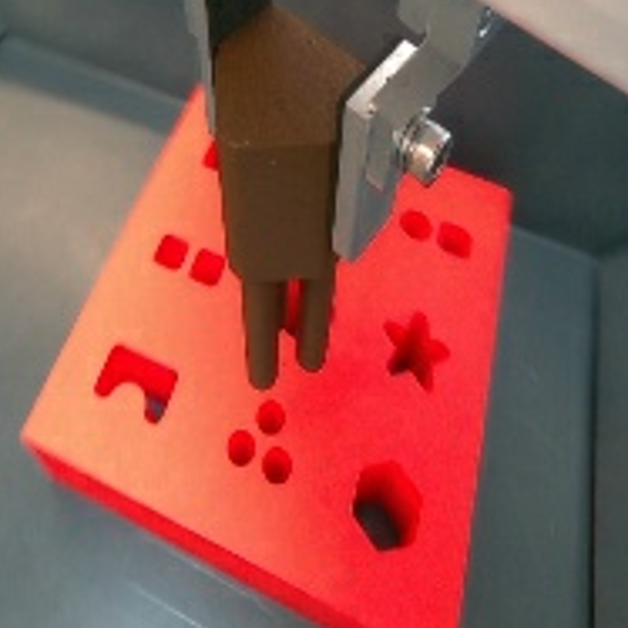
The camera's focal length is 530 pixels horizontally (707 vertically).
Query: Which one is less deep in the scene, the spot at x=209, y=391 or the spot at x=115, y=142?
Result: the spot at x=209, y=391
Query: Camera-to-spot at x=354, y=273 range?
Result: ~32.4 centimeters
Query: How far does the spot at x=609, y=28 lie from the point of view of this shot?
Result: ~6.5 centimeters
